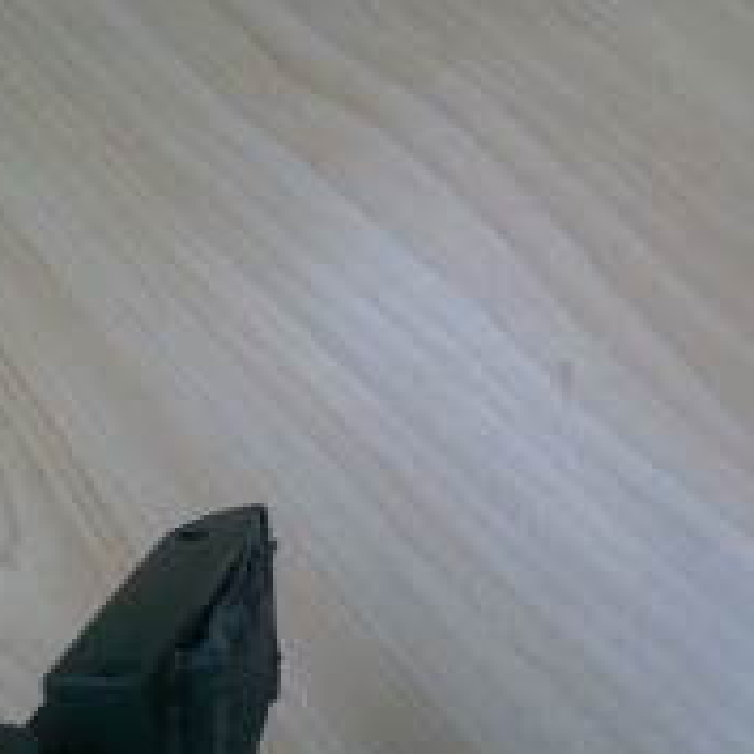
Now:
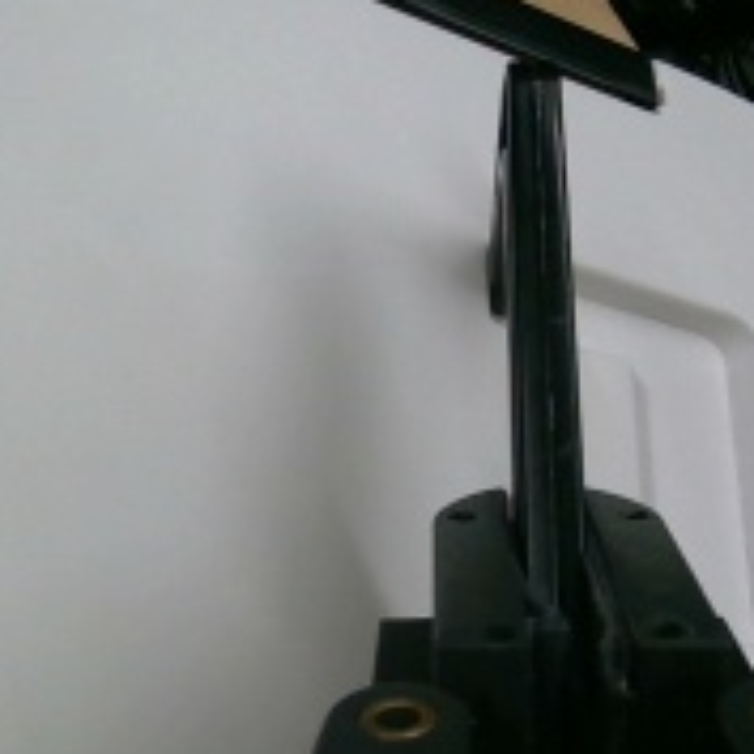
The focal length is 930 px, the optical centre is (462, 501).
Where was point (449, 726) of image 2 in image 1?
on the gripper
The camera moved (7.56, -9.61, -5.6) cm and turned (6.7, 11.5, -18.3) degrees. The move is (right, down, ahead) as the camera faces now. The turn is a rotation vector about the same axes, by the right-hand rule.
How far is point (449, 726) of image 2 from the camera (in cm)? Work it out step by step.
Match in image 1: it moves with the camera, so can't triangulate
Depth ≈ 7.0 cm
